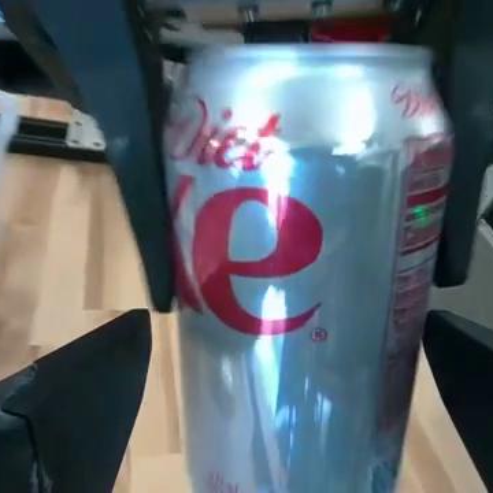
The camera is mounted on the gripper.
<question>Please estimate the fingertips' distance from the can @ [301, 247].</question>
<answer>3.3 centimetres</answer>
